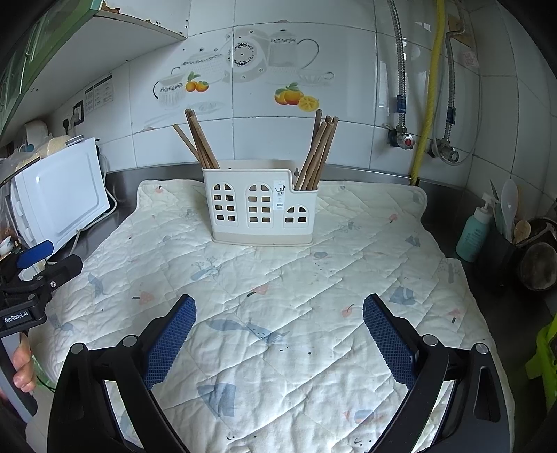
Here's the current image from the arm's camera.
The distance from the camera to the point at column 386, row 304 is 27 cm.
Between the holder near column 259, row 205 and the point at column 159, row 384, the one lying at greater depth is the holder near column 259, row 205.
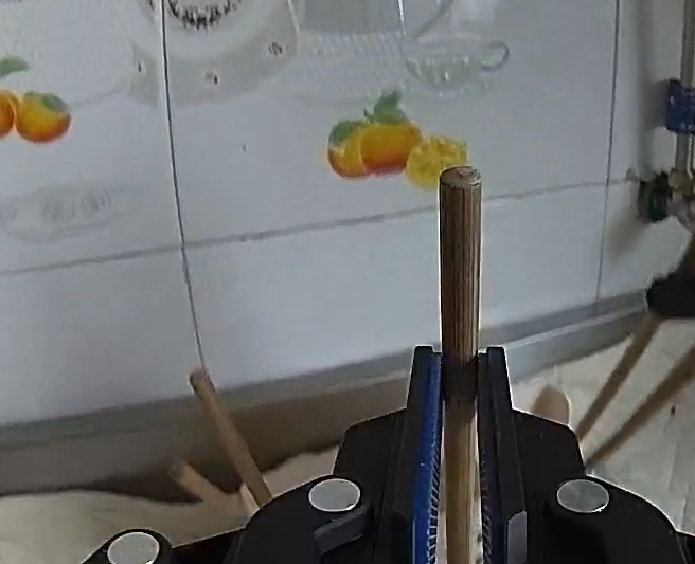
The distance from the camera to the brown wooden chopstick near column 458, row 280 is 12 cm.
Between the point at column 460, row 119 and the point at column 640, row 442, the one lying at greater depth is the point at column 640, row 442.
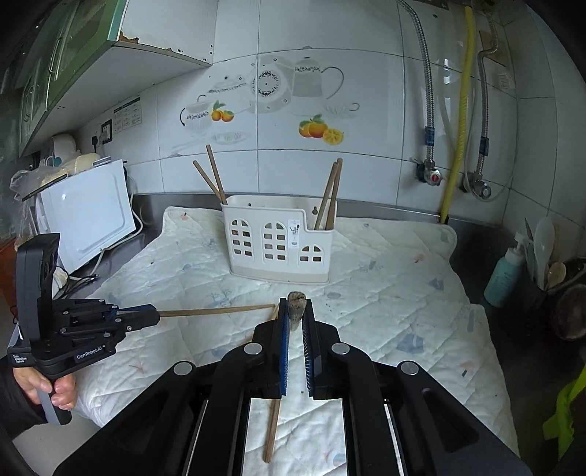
The distance from the camera to the holder near column 278, row 242 is 38 cm.
Between the point at column 204, row 321 and the chopstick near column 296, row 304, the one lying at greater depth is the point at column 204, row 321.
